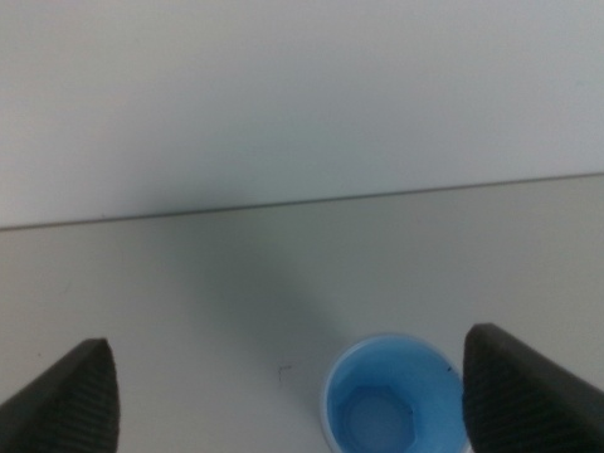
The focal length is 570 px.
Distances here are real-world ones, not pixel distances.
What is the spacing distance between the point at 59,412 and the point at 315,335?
0.940ft

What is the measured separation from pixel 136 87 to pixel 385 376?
0.725 feet

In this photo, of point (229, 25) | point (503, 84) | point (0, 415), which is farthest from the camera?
point (503, 84)

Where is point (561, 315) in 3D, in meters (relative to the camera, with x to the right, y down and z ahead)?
(0.173, 0.059, 0.392)

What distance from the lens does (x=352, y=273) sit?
38.8cm

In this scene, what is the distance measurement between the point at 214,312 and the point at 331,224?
0.337 ft

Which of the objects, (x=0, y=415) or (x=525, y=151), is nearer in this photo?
(x=0, y=415)

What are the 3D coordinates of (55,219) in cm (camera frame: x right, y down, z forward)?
(-17.7, -0.5, 40.4)

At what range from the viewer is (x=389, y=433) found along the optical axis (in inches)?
13.46

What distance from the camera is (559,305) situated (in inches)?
15.51

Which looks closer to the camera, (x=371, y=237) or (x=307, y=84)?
(x=307, y=84)

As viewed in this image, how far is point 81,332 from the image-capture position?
364mm

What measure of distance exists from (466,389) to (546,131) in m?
0.32

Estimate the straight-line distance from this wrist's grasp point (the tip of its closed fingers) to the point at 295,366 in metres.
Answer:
0.25

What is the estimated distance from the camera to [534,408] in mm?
92

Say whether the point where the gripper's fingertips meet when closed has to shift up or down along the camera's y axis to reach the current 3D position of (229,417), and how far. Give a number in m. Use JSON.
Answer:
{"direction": "down", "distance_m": 0.084}

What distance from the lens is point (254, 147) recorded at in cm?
36.5

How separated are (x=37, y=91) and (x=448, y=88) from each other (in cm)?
23.3

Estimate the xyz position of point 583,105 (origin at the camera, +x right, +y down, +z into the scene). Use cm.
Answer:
(18.1, -7.8, 37.8)

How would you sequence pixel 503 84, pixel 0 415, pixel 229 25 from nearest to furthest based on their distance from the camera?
pixel 0 415, pixel 229 25, pixel 503 84

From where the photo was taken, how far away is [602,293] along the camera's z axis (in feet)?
1.32

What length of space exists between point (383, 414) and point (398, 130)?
0.582ft

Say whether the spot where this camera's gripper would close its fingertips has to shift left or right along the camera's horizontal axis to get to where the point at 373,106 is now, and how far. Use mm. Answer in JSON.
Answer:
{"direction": "right", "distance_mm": 44}

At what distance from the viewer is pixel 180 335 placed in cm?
36.7

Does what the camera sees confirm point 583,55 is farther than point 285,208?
No

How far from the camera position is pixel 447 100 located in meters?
0.35

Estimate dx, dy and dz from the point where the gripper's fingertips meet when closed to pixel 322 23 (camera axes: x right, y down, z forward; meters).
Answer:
(0.012, -0.135, 0.173)
